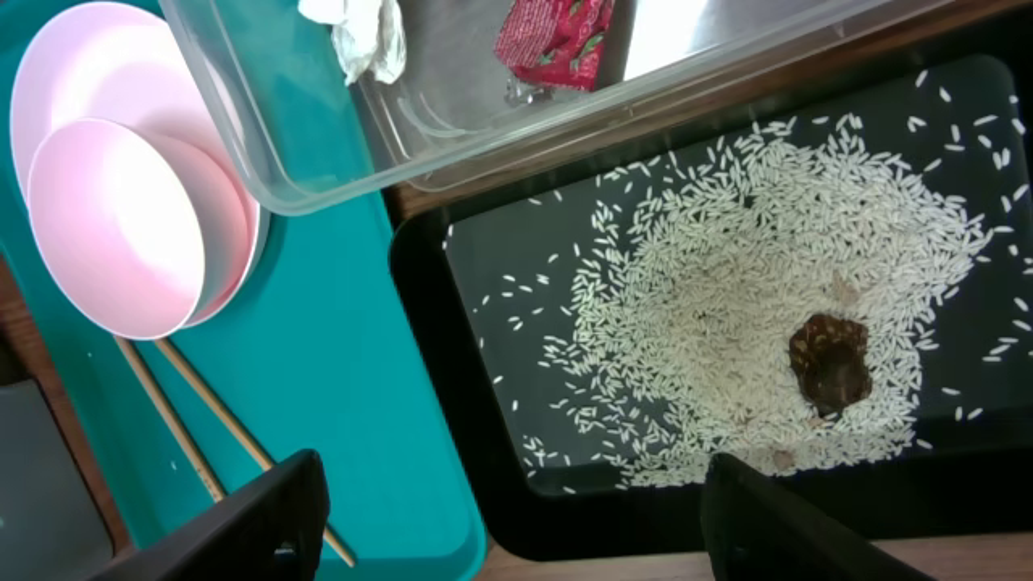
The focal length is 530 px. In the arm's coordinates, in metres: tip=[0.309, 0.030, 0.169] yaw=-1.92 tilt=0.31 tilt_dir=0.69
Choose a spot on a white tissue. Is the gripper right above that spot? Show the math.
White tissue: pixel (367, 34)
Spot straight below the gripper: (609, 269)
Offset right in the image ≈ -0.109 m
Offset up in the image ≈ 0.105 m
Image right, in the arm's axes = (cos(yaw), sin(yaw)) = (cos(-1.92), sin(-1.92)) = (-0.342, -0.940)
Image up, in the arm's axes = (-sin(yaw), cos(yaw)) = (0.940, -0.342)
Move = offset right × image right + offset up × image up = -0.109 × (-0.342, -0.940) + 0.105 × (0.940, -0.342) = (0.136, 0.067) m
Target = tip + move = (0.309, 0.030) + (0.136, 0.067) = (0.445, 0.097) m
Distance to move = √(0.136² + 0.067²) = 0.152 m
Lined up (within 0.02 m)? 0.152 ≥ 0.02, so no
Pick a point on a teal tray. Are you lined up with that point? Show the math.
Teal tray: pixel (307, 354)
Spot straight below the gripper: (609, 269)
Offset right in the image ≈ -0.183 m
Offset up in the image ≈ -0.069 m
Image right, in the arm's axes = (cos(yaw), sin(yaw)) = (cos(-1.92), sin(-1.92)) = (-0.342, -0.940)
Image up, in the arm's axes = (-sin(yaw), cos(yaw)) = (0.940, -0.342)
Move = offset right × image right + offset up × image up = -0.183 × (-0.342, -0.940) + (-0.069) × (0.940, -0.342) = (-0.002, 0.196) m
Target = tip + move = (0.309, 0.030) + (-0.002, 0.196) = (0.307, 0.226) m
Distance to move = √((-0.002)² + 0.196²) = 0.196 m
Lined up (within 0.02 m)? 0.196 ≥ 0.02, so no
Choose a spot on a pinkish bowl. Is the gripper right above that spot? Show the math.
Pinkish bowl: pixel (138, 220)
Spot straight below the gripper: (609, 269)
Offset right in the image ≈ -0.296 m
Offset up in the image ≈ 0.010 m
Image right, in the arm's axes = (cos(yaw), sin(yaw)) = (cos(-1.92), sin(-1.92)) = (-0.342, -0.940)
Image up, in the arm's axes = (-sin(yaw), cos(yaw)) = (0.940, -0.342)
Move = offset right × image right + offset up × image up = -0.296 × (-0.342, -0.940) + 0.010 × (0.940, -0.342) = (0.111, 0.275) m
Target = tip + move = (0.309, 0.030) + (0.111, 0.275) = (0.420, 0.305) m
Distance to move = √(0.111² + 0.275²) = 0.297 m
Lined up (within 0.02 m)? 0.297 ≥ 0.02, so no
